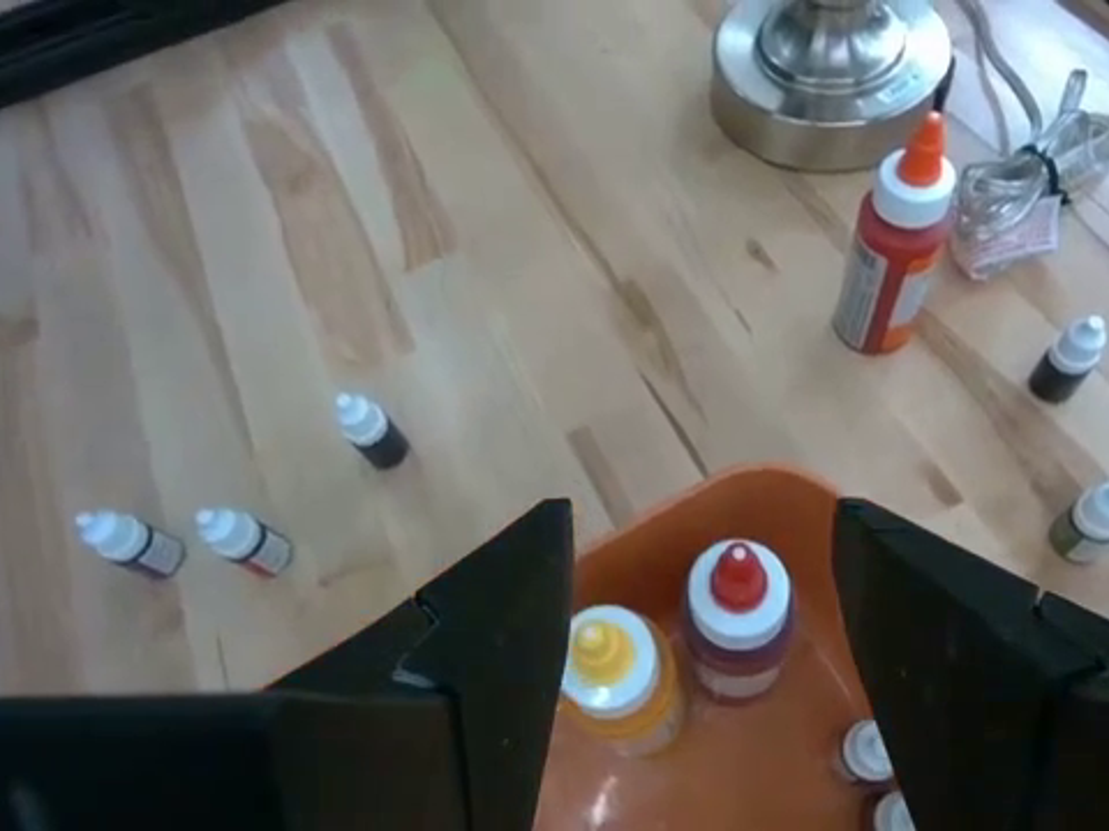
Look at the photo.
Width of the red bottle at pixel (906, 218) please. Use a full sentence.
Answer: The red bottle at pixel (906, 218) has a width of 33 mm.
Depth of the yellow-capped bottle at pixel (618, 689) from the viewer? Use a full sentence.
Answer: In camera coordinates, the yellow-capped bottle at pixel (618, 689) has a depth of 191 mm.
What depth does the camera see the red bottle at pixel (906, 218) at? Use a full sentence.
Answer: From the viewpoint of this photo, the red bottle at pixel (906, 218) is 271 mm away.
